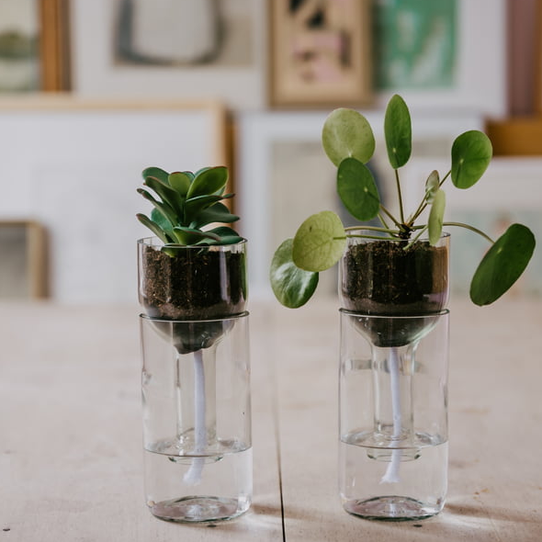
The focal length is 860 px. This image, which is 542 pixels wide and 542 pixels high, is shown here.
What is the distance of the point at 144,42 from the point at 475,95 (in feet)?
3.61

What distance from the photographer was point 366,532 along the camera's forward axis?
60 centimetres

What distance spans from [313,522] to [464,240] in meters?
2.30

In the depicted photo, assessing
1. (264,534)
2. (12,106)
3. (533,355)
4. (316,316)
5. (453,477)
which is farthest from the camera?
(12,106)

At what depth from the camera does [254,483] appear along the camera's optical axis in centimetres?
73

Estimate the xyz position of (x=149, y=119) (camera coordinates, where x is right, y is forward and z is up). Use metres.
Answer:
(-0.40, 2.84, 0.50)

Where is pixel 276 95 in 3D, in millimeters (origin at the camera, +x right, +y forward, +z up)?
(19, 2833, 571)

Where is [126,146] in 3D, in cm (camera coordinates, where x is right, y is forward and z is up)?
(-48, 286, 41)

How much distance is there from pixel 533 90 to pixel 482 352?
1.81 meters

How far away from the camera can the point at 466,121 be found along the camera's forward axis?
113 inches

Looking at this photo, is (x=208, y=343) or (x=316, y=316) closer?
(x=208, y=343)

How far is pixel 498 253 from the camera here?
577 millimetres

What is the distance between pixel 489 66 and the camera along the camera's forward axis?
2.85m

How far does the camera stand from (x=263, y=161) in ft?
9.37

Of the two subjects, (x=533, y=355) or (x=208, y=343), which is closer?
(x=208, y=343)

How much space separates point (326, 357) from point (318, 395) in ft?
0.82

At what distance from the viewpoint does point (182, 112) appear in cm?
283

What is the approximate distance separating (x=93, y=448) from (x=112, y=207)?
2066 millimetres

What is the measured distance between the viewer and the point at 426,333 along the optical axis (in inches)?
24.2

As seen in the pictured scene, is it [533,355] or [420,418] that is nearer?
[420,418]

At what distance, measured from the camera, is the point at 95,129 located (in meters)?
2.85

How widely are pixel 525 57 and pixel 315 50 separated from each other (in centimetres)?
71

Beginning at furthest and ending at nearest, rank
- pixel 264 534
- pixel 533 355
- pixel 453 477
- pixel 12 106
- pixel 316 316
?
pixel 12 106, pixel 316 316, pixel 533 355, pixel 453 477, pixel 264 534
